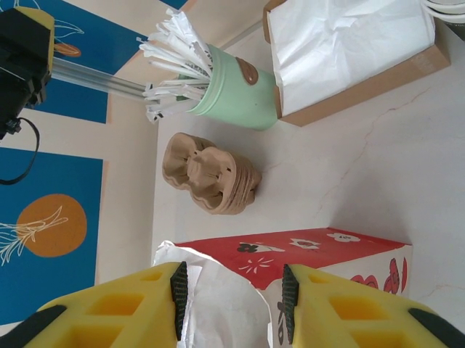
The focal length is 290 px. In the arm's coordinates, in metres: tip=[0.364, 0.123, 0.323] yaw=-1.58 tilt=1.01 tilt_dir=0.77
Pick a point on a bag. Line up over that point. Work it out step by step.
Bag: pixel (306, 249)
Going straight down, the gripper lands at: (457, 241)
Offset right in the image ~ -0.075 m
Offset up in the image ~ -0.004 m
Image right, in the arm's axes = (cos(yaw), sin(yaw)) = (cos(-1.58), sin(-1.58)) = (-0.009, -1.000)
Image up, in the arm's axes = (-sin(yaw), cos(yaw)) = (1.000, -0.009)
Move = offset right * image right + offset up * image up = -0.075 * (-0.009, -1.000) + (-0.004) * (1.000, -0.009) = (-0.003, 0.075) m
New position = tip + move = (0.364, 0.123) + (-0.003, 0.075) = (0.361, 0.198) m
Length of the move = sqrt((-0.003)**2 + 0.075**2) = 0.075 m
Already lined up (within 0.02 m)? 0.075 >= 0.02, so no
